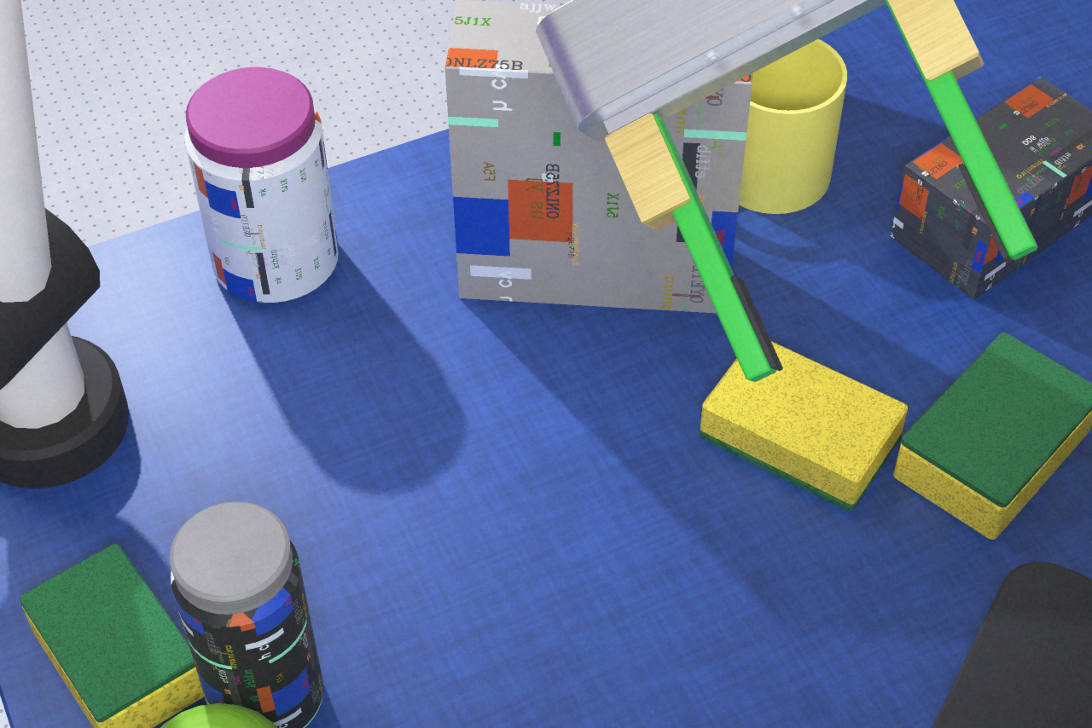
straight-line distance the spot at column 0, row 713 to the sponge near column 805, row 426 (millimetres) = 1005
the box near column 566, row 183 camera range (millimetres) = 1047
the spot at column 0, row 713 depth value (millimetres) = 1719
